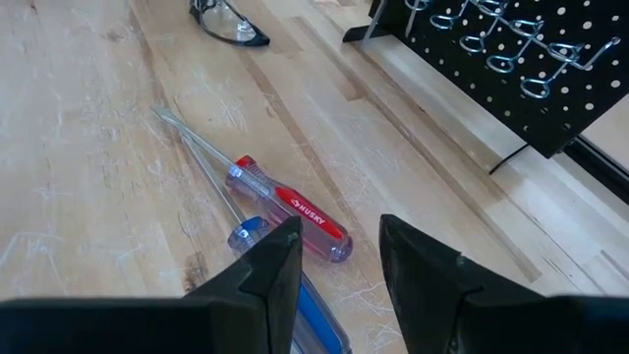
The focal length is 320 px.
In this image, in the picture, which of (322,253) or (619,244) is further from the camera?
(619,244)

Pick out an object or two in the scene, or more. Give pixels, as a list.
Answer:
- clear red handle (290, 212)

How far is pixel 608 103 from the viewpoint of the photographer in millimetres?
280

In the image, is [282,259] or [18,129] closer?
[282,259]

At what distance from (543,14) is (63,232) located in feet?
1.425

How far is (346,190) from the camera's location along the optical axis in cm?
28.4

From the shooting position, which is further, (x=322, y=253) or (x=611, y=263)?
(x=611, y=263)

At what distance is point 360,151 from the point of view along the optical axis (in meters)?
0.318

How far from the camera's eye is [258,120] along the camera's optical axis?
1.031 ft

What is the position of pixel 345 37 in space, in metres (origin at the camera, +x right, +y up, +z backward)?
(0.045, 0.190, -0.442)

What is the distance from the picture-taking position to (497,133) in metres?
0.389

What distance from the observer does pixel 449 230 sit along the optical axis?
0.921ft

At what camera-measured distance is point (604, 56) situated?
0.892ft

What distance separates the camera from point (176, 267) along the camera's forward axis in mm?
212

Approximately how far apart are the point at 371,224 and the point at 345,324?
8.4cm

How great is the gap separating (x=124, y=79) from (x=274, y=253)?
1.034 feet

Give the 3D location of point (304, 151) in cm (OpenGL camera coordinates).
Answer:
(-0.8, 2.2, -30.2)

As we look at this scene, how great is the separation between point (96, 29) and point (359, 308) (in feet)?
1.286
